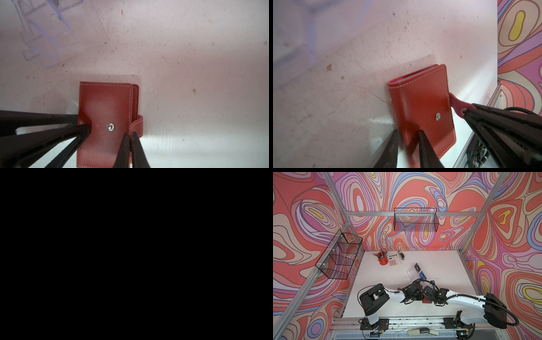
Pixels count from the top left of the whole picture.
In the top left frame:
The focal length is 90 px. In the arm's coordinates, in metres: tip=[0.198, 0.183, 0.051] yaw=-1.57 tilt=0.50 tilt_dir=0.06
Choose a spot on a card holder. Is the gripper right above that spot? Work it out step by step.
Card holder: at (104, 104)
Going straight down, the gripper lands at: (128, 128)
Gap right in the picture: about -0.030 m
Gap up in the picture: about 0.026 m
Picture right, in the arm's axes = (cos(yaw), sin(yaw)) = (cos(-1.57), sin(-1.57)) = (0.001, -1.000)
Picture up, in the arm's axes = (-sin(yaw), cos(yaw)) = (1.000, 0.001)
Move = gap right * picture right + gap up * picture up = -0.030 * (0.001, -1.000) + 0.026 * (1.000, 0.001) = (0.026, 0.030) m
Goal = tip + move = (0.198, 0.183) + (0.026, 0.030) = (0.224, 0.213) m
Length of the move = sqrt(0.026^2 + 0.030^2) = 0.040 m
Lined up (within 0.02 m)? 0.040 >= 0.02, so no
